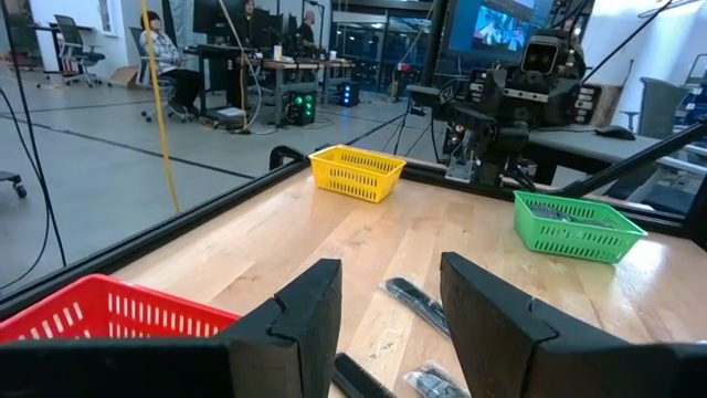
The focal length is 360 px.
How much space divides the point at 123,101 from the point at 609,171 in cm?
523.2

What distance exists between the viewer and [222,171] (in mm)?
2690

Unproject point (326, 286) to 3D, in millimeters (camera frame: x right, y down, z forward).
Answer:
(-7, 19, 80)

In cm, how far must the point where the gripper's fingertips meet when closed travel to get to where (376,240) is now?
38.8

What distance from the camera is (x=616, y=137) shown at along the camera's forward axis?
4.072 ft

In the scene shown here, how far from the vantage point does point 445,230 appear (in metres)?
0.551

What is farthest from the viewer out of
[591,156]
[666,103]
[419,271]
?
[666,103]

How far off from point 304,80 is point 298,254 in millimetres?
3970

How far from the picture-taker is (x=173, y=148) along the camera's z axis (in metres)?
3.000

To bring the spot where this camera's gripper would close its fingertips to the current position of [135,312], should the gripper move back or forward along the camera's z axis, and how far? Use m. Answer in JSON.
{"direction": "forward", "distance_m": 0.152}

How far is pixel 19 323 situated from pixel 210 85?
4282 millimetres

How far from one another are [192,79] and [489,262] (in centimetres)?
390.2

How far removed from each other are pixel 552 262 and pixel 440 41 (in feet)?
2.974

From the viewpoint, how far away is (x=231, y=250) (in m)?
0.431

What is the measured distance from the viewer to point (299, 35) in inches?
150.21

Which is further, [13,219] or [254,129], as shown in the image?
[254,129]

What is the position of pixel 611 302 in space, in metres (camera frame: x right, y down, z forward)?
(0.301, 0.118, 0.418)

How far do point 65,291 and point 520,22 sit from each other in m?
1.555

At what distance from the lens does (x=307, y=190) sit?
0.639 m

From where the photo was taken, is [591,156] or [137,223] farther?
[137,223]

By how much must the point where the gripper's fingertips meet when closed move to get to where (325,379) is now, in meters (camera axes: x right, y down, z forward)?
(-0.017, 0.021, -0.029)

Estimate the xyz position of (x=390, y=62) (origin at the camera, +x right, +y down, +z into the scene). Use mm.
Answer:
(414, -1713, 4361)

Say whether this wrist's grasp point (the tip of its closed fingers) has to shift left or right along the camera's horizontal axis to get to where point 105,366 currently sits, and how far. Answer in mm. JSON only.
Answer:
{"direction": "left", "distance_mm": 35}

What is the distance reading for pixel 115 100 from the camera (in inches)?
175.40

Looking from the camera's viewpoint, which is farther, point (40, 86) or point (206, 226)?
point (40, 86)

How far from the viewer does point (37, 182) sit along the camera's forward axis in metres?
2.239

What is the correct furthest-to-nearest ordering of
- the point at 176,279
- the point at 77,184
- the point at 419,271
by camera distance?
the point at 77,184
the point at 419,271
the point at 176,279
